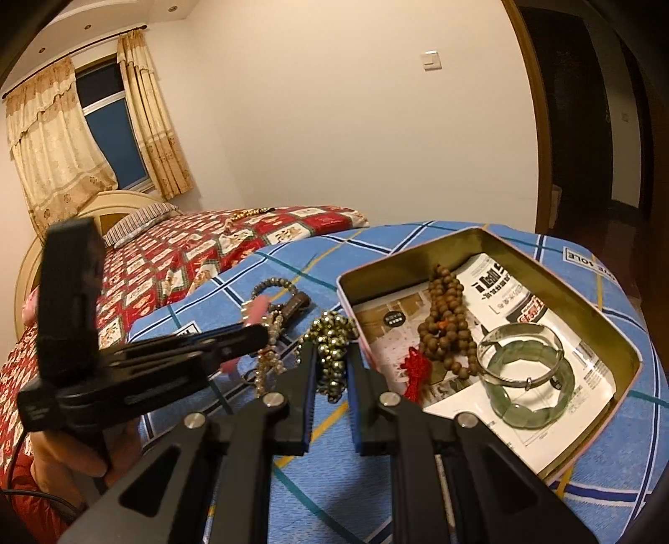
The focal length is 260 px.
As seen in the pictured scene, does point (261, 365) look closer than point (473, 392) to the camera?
No

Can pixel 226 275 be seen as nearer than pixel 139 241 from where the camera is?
Yes

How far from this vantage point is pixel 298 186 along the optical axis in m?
1.714

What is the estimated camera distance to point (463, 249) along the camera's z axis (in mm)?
221

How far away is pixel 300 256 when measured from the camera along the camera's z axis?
33.2 cm

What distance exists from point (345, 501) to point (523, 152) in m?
1.251

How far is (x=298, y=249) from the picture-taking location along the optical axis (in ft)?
1.141

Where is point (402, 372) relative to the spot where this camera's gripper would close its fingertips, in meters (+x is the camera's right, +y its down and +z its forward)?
(0.052, 0.024, 0.039)

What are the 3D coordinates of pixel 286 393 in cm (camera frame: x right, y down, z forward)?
(-1.4, 3.8, 8.4)

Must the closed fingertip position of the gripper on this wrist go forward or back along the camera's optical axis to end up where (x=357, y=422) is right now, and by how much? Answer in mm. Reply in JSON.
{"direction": "back", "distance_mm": 57}

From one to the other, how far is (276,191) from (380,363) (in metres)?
1.938

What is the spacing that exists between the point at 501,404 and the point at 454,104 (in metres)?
1.204

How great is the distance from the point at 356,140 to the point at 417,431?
145.1 centimetres

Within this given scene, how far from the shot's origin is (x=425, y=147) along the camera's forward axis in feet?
3.414

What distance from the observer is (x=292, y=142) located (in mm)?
1498

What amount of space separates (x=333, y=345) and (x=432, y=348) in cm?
8.4

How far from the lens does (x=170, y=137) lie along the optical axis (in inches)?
63.30

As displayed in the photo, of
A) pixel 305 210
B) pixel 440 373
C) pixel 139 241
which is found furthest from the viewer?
pixel 139 241

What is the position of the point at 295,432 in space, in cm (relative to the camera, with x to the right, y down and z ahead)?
(-0.9, 4.3, 6.7)

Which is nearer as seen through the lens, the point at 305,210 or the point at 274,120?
the point at 305,210

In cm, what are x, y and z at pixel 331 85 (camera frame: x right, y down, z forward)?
(2.8, -109.2, 108.7)

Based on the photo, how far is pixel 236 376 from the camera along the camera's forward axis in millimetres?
205

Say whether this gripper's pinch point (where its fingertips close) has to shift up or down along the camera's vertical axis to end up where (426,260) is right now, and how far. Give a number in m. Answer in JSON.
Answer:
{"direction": "up", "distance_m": 0.059}

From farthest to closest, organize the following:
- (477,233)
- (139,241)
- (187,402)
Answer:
(139,241)
(477,233)
(187,402)

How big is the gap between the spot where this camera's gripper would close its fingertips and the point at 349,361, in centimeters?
2.9

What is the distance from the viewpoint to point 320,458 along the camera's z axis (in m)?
0.130

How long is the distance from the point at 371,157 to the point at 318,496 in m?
1.425
